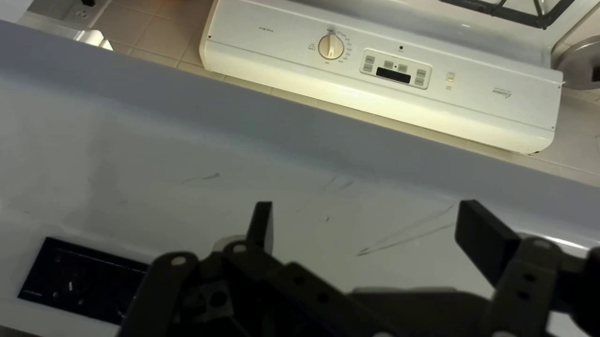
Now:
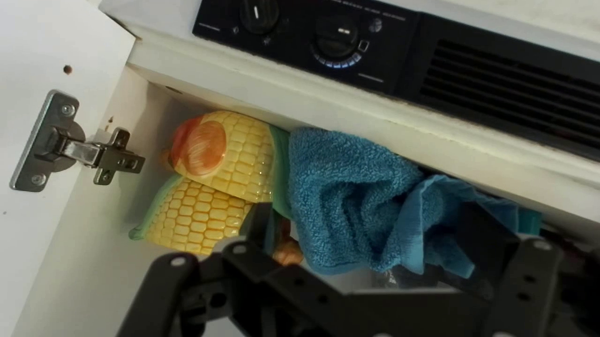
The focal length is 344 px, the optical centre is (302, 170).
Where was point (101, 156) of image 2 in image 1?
out of view
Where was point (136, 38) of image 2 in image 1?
out of view
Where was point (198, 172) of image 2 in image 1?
out of view
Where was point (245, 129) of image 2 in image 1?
out of view
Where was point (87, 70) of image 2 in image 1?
out of view
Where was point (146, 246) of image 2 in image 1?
out of view
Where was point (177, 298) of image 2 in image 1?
on the gripper
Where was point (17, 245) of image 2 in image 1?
out of view
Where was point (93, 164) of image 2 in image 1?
out of view
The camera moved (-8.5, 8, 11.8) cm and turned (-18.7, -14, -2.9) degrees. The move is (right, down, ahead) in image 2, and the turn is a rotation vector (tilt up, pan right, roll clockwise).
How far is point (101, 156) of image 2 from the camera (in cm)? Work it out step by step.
Match in image 1: out of view, so can't triangulate
Estimated depth ≈ 25.2 cm
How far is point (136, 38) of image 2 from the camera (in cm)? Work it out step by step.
Match in image 1: out of view, so can't triangulate
Estimated depth ≈ 25.6 cm
